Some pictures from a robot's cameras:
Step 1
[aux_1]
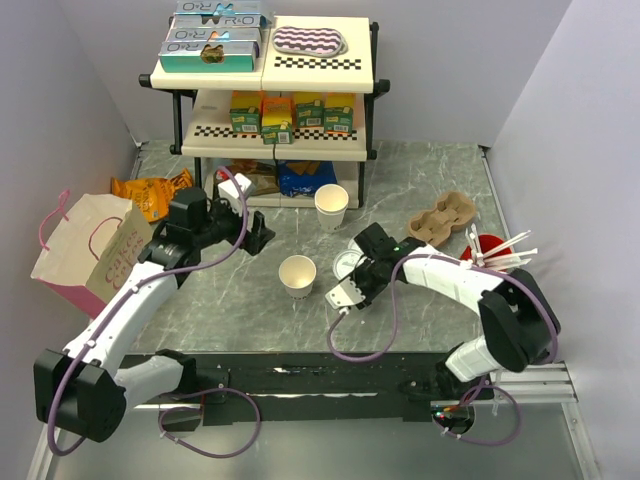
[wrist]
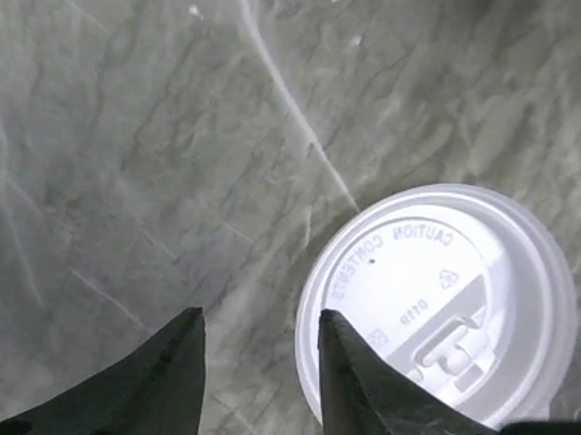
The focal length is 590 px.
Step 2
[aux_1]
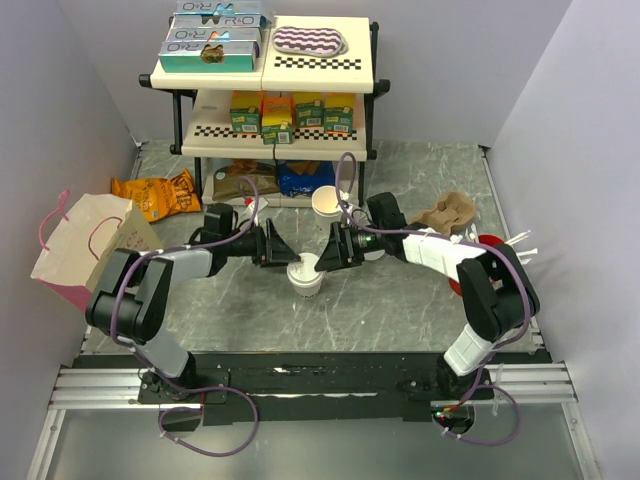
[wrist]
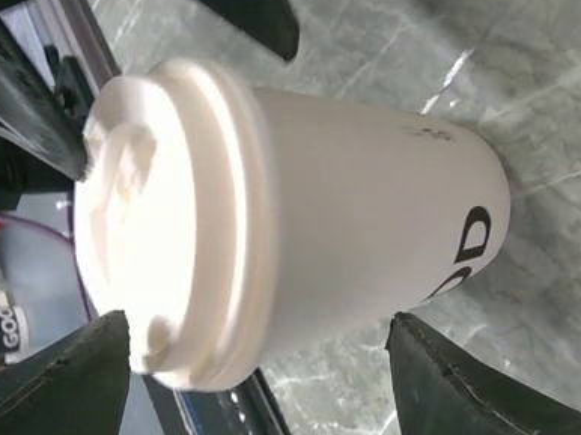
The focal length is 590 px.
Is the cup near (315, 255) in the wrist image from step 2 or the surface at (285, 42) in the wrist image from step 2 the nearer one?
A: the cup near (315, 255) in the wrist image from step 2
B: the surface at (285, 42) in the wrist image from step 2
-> A: the cup near (315, 255) in the wrist image from step 2
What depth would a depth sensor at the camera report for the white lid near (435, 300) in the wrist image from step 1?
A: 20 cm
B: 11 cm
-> A: 20 cm
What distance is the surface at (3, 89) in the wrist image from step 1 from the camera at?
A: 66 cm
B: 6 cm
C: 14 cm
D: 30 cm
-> C: 14 cm
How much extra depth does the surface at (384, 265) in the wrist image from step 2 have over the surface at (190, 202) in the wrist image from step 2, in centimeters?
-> 3 cm.
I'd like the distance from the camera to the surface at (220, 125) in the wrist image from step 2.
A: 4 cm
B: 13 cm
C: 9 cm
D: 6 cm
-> B: 13 cm
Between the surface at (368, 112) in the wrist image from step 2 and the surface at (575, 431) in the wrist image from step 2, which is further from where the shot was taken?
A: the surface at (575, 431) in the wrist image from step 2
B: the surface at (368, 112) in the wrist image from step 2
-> B: the surface at (368, 112) in the wrist image from step 2
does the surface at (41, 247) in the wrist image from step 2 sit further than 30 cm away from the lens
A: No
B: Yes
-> B: Yes
